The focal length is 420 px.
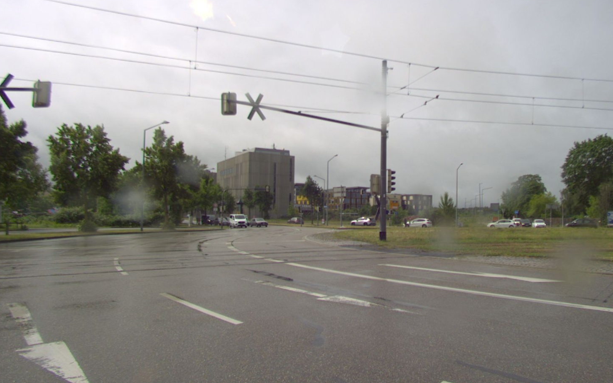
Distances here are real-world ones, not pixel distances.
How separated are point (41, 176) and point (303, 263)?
123 feet

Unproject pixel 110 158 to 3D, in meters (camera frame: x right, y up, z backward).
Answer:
(-15.98, 2.61, -36.04)

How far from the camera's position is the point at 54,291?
8439mm

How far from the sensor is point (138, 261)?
14339 mm

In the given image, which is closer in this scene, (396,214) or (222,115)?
(222,115)

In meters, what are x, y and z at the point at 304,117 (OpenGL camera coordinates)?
(-0.04, 3.28, -19.30)

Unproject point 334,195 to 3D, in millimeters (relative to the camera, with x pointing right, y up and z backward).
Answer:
(3448, -457, -50704)

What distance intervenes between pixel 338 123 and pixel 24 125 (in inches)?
769

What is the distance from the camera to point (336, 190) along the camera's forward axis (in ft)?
166

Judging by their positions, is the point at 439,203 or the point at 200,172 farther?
the point at 439,203

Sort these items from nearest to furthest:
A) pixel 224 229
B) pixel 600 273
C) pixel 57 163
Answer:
pixel 600 273 < pixel 57 163 < pixel 224 229

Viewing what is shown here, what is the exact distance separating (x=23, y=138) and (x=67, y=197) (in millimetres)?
9017

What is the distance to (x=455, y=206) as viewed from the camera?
7543cm

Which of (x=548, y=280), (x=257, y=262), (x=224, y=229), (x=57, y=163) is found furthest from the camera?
(x=224, y=229)

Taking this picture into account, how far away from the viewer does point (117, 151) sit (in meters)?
36.5

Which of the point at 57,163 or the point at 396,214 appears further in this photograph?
the point at 396,214

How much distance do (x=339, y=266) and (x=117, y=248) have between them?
12893 mm

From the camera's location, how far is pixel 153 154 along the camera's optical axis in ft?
149

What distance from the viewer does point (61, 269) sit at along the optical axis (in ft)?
40.2

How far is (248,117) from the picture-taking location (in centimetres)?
1857

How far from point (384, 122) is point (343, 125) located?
2161 millimetres

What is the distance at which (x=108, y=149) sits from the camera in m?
39.0

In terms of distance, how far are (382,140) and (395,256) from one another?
7666 mm
